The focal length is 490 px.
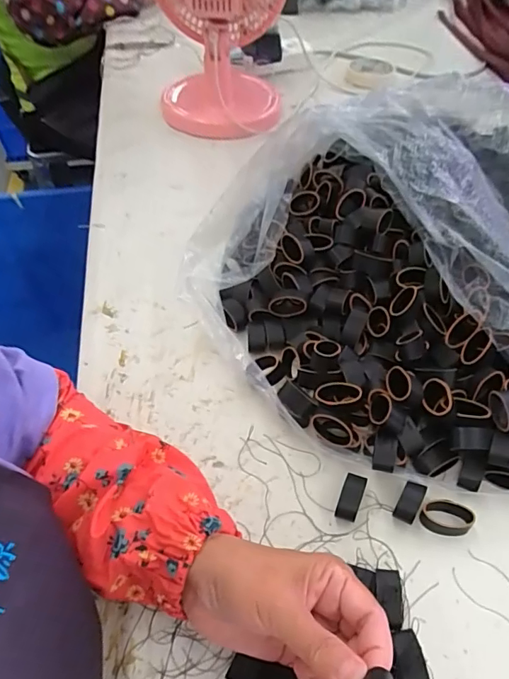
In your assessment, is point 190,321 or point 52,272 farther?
point 52,272

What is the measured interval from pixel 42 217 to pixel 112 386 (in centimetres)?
93.3

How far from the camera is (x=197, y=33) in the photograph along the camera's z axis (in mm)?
821

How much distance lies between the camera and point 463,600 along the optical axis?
0.317 metres

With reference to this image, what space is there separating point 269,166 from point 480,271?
227mm

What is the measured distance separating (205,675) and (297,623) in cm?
11.6

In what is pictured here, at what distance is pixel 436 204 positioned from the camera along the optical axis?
449mm

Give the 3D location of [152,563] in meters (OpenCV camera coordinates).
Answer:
(-0.062, 0.138, 0.282)

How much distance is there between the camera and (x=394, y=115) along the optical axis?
487 millimetres

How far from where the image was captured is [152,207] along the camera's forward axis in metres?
0.682

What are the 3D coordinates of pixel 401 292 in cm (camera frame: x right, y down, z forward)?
(14.7, -4.1, 48.3)

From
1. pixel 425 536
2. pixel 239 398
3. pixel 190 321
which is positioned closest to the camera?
pixel 425 536

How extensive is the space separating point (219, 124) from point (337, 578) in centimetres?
71.6

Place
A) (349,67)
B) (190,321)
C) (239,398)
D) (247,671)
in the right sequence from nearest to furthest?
(247,671)
(239,398)
(190,321)
(349,67)

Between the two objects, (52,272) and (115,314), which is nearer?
(115,314)

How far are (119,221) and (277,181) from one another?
0.247 m

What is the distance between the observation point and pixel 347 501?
1.192 feet

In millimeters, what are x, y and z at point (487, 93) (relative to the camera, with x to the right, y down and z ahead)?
(225, -227, 494)

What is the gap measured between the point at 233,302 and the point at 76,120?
0.946 metres

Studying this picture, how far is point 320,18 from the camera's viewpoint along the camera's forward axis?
1.172 m

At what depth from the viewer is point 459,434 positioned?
372mm

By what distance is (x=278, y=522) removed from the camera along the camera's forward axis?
0.374 metres

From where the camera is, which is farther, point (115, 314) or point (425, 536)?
point (115, 314)
